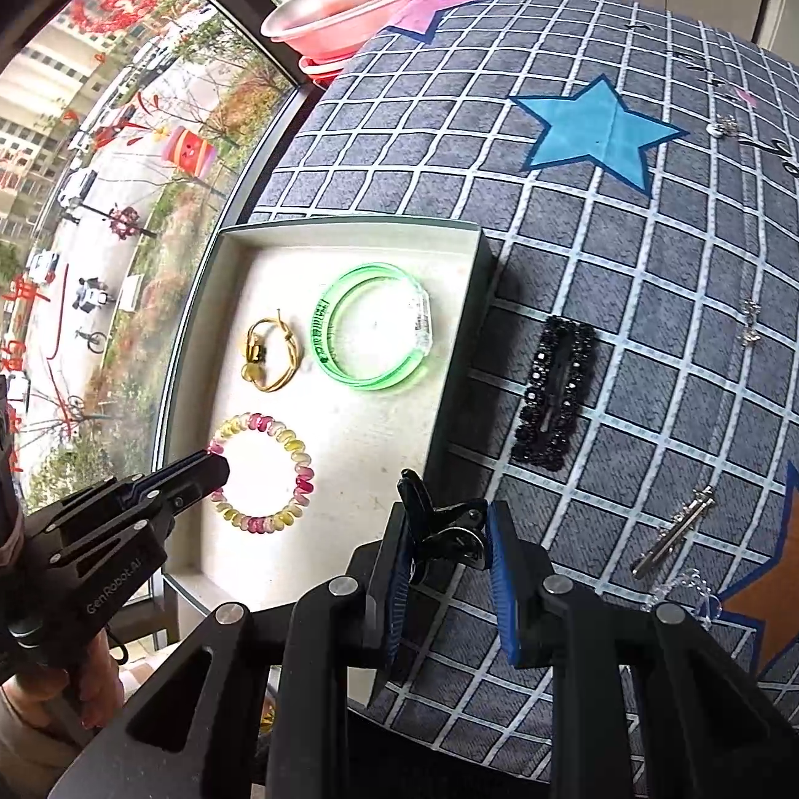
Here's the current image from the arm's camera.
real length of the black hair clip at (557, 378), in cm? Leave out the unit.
8.1
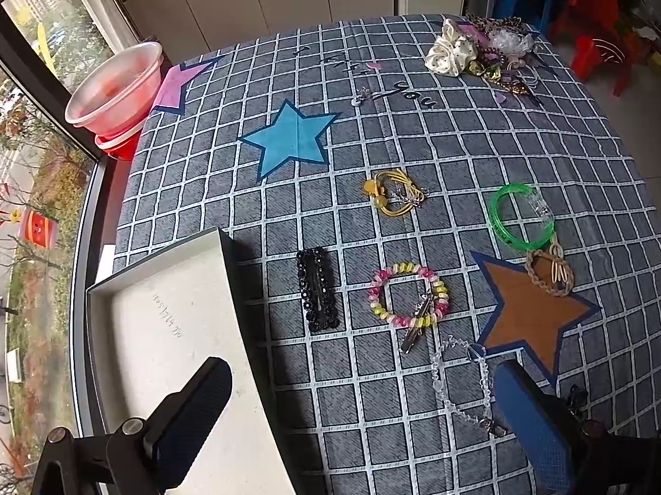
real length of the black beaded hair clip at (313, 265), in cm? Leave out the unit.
8.0
